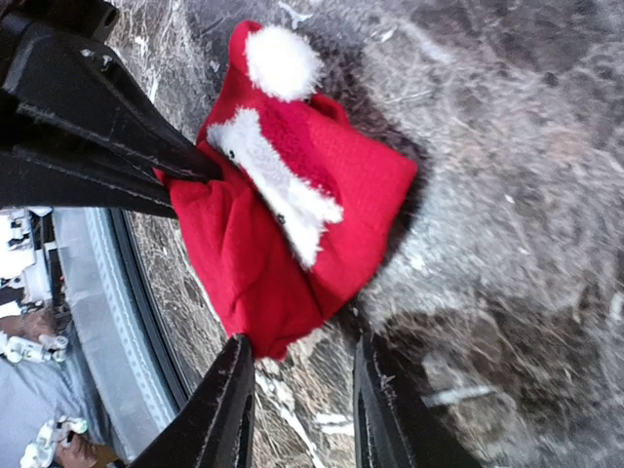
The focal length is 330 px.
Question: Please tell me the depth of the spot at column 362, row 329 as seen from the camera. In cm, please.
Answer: about 9.5 centimetres

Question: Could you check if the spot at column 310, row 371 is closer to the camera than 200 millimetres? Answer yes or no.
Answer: yes

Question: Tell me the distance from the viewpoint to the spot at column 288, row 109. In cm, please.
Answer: about 8.5 centimetres

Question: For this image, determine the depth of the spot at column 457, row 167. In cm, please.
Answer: about 7.0 centimetres

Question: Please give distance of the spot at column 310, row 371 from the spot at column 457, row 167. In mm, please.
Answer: about 84 millimetres

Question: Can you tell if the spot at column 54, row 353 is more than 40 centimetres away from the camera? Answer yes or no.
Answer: yes

